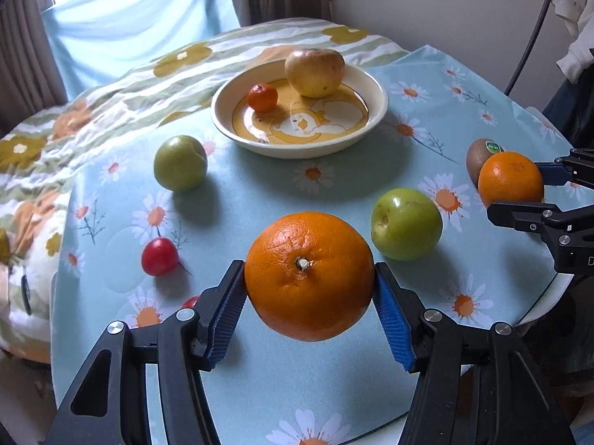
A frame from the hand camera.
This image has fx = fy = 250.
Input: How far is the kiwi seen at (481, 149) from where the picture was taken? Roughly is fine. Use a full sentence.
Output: The kiwi seen at (481, 149) has a depth from the camera of 0.22 m.
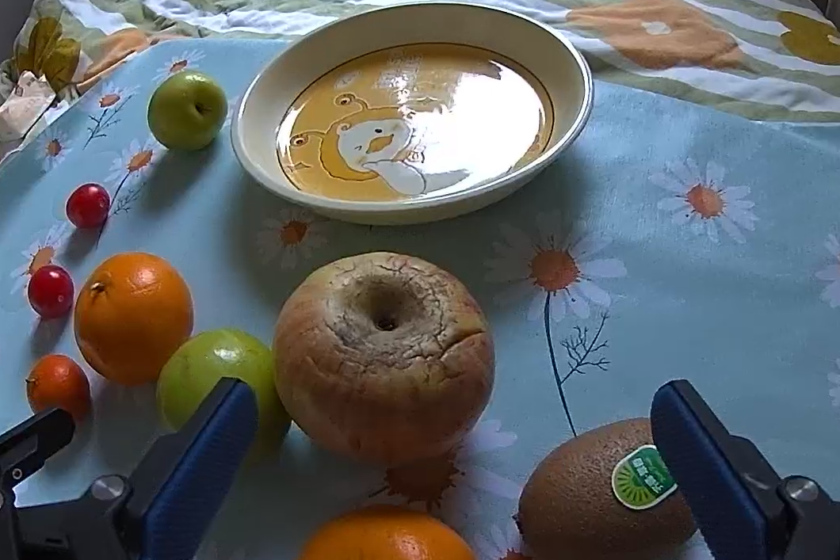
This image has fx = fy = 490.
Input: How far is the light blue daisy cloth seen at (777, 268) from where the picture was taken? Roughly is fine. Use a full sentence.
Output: The light blue daisy cloth seen at (777, 268) has a depth from the camera of 0.21 m.
